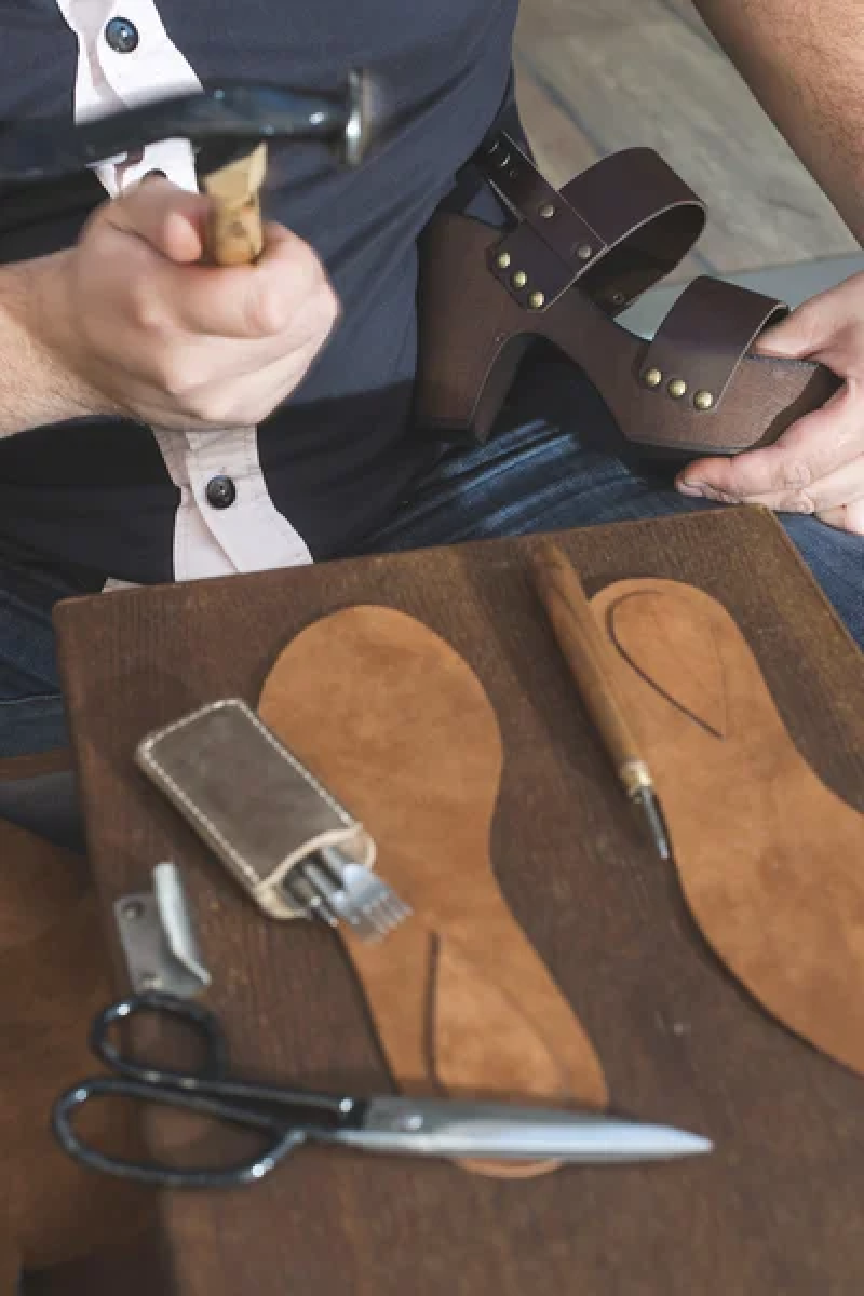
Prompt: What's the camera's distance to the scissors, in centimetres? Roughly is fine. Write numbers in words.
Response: Eighty centimetres

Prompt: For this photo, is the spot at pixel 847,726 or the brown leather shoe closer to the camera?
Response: The spot at pixel 847,726

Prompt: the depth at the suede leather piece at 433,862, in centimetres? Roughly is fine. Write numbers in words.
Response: Eighty-eight centimetres

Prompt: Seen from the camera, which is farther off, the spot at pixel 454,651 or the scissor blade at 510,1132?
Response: The spot at pixel 454,651

